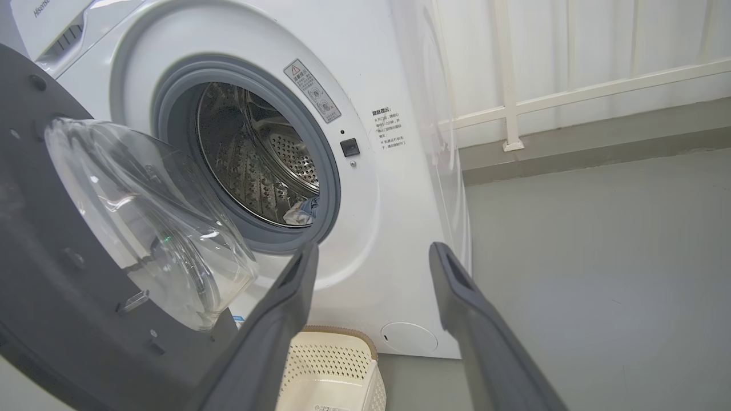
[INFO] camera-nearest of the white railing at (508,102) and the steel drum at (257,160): the steel drum
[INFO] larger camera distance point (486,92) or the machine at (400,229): point (486,92)
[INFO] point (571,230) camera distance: 0.683 m
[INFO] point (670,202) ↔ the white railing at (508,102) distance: 0.494 m
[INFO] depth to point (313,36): 0.265 m
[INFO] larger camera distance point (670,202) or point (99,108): point (670,202)
